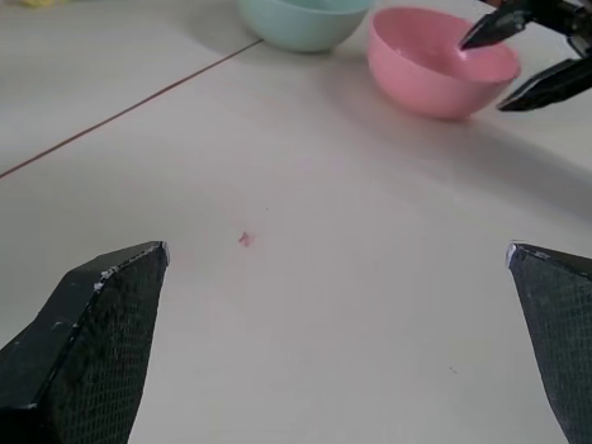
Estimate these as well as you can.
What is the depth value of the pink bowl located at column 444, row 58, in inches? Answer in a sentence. The range from the camera to the pink bowl located at column 444, row 58 is 17.4 inches.
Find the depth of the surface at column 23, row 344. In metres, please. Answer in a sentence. From the lens, the surface at column 23, row 344 is about 0.063 metres away.
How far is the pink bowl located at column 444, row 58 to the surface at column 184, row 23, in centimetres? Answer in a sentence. In the real scene, the pink bowl located at column 444, row 58 and the surface at column 184, row 23 are separated by 23.0 centimetres, point to point.
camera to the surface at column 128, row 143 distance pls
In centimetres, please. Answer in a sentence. From where the picture was taken, the surface at column 128, row 143 is about 31.0 centimetres away.
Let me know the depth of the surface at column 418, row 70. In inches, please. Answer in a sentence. The surface at column 418, row 70 has a depth from the camera of 14.0 inches.
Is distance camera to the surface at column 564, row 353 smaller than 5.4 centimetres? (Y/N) N
